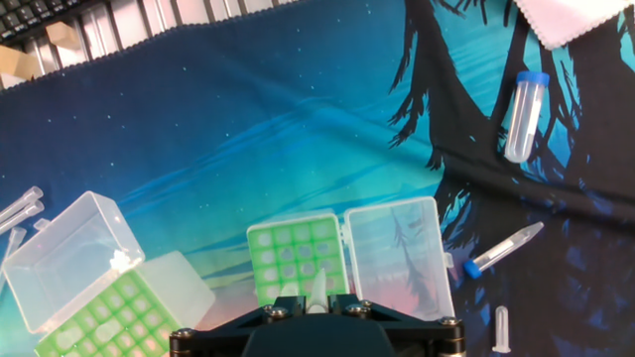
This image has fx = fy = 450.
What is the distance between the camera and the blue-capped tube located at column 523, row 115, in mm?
523 millimeters
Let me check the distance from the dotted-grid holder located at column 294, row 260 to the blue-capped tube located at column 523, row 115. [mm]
318 millimeters
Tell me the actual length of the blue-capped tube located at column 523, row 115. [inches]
4.2 inches
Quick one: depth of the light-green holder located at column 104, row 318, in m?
0.427 meters
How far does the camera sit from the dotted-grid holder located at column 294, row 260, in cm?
42.2 centimeters
